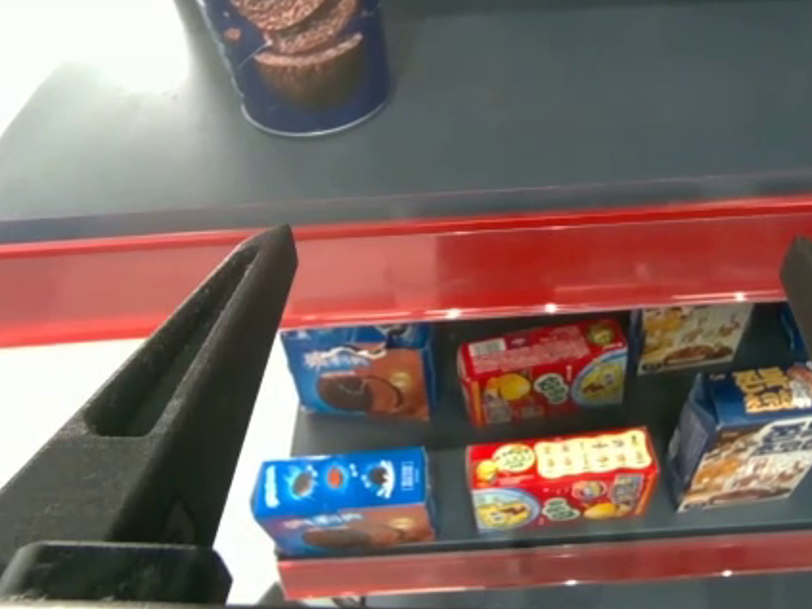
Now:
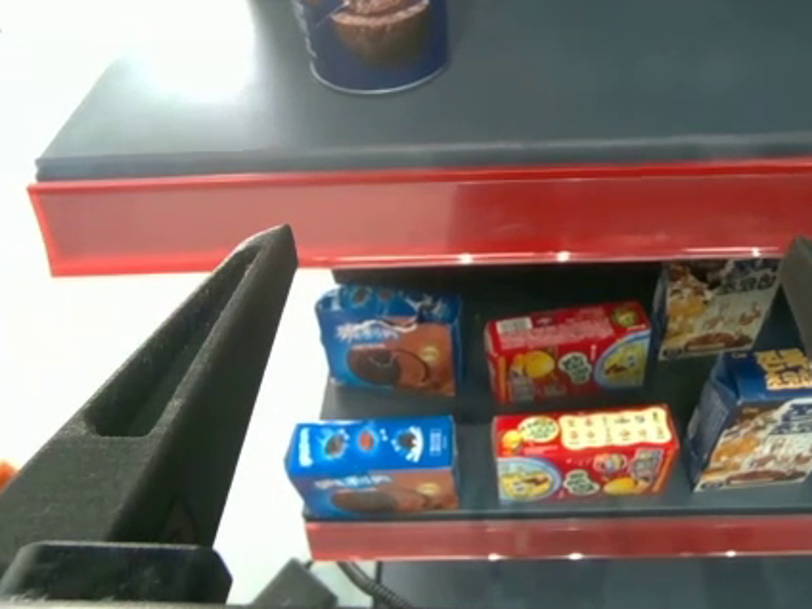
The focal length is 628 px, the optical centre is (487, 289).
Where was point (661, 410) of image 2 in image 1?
[640, 433]
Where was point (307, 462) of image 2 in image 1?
[274, 502]
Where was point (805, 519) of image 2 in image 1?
[790, 537]
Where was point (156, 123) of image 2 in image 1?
[68, 178]
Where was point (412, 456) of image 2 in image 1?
[383, 492]
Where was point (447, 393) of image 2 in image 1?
[421, 418]
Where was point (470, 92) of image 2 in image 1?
[412, 132]
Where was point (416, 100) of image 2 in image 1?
[354, 143]
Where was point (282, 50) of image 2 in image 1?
[212, 88]
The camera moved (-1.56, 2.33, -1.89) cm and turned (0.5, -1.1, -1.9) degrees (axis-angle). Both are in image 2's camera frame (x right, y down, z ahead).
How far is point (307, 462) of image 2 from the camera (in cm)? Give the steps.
In image 1: (274, 502)
Lens distortion: small
With the camera's turn undone = (274, 502) rotated by (-0.5, 1.1, 1.9) degrees = (280, 500)
Parallax in y = 500 - 462 = 38 px
Pixels from centre = 500 - 289 = 211 px
Depth = (focal length * move down - pixels from centre * move ahead) / parallax = (628 * 2.33 - 211 * (-1.89)) / 38 = (1463.24 - (-398.79)) / 38 = 1862.03 / 38 = 49.0 cm
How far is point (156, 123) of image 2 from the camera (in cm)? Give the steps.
In image 1: (68, 178)
Lens distortion: small
With the camera's turn undone = (68, 178) rotated by (-0.5, 1.1, 1.9) degrees = (90, 172)
Parallax in x = 90 - 156 = -66 px
Pixels from centre = 90 - 487 = -397 px
Depth = (focal length * move right - pixels from centre * move ahead) / parallax = (628 * (-1.56) - (-397) * (-1.89)) / (-66) = (-979.68 - 750.33) / (-66) = -1730.01 / (-66) = 26.2 cm
